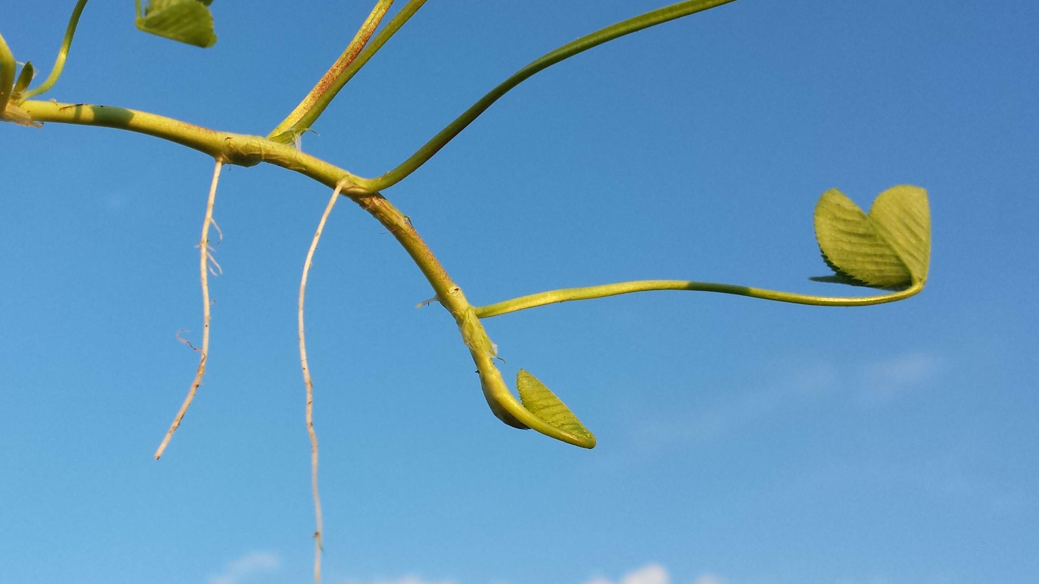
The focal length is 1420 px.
Query: Tell me if the heart-shaped leaflet at (877,238) is nearer to the camera than 0.09 meters. Yes or no?
Result: No
